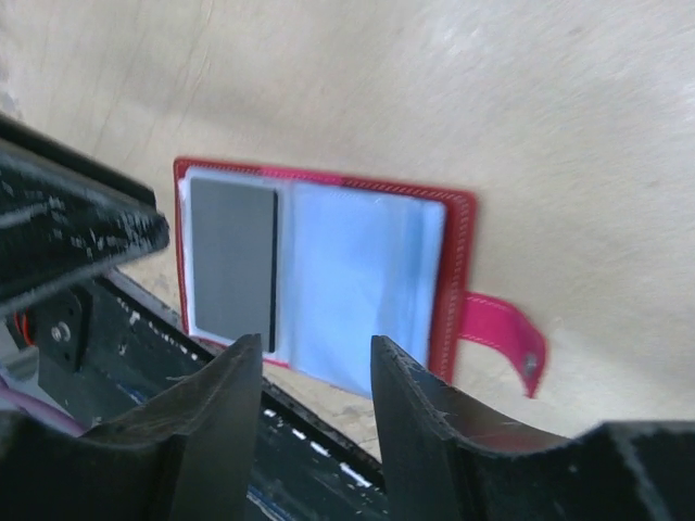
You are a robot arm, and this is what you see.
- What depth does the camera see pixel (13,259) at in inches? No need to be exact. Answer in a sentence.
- It's about 5 inches away.
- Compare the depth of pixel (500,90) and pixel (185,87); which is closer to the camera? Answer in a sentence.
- Pixel (500,90) sits closer.
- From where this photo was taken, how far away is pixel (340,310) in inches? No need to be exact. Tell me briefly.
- 9 inches, roughly.
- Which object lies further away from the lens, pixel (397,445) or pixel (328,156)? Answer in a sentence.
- I'd go with pixel (328,156).
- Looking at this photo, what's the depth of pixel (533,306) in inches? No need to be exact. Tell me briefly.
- About 7 inches from the camera.
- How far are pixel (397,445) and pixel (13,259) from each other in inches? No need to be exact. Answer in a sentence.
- It's about 4 inches.
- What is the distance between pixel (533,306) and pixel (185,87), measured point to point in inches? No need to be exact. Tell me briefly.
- Just about 8 inches.
